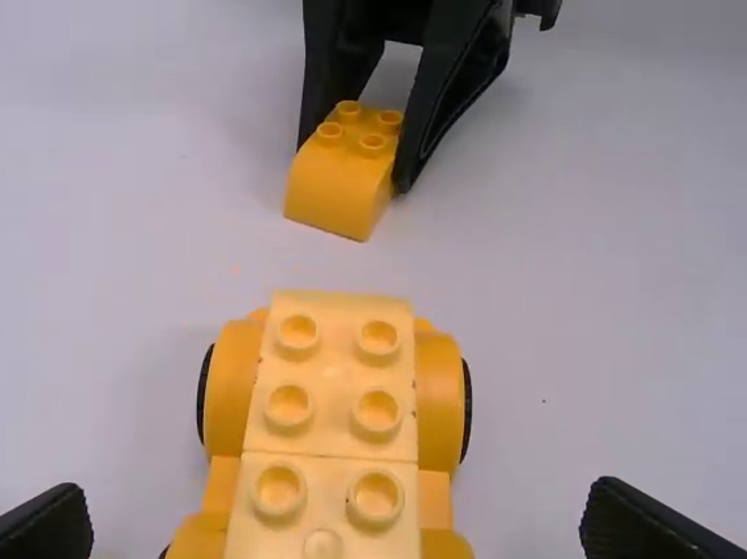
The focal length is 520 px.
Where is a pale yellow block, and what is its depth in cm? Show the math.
Location: (333, 390)
Opposite edges: (257, 370), (414, 380)
Size in pixels = sqrt((414 - 257)^2 + (380 - 370)^2) = 157 px
Real size: about 3.1 cm
Distance from the camera = focal length * real size / size in pixels = 520 * 3.1 / 157 = 10.3 cm
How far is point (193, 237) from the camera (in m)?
0.18
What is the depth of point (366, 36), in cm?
20.7
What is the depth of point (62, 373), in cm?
14.6
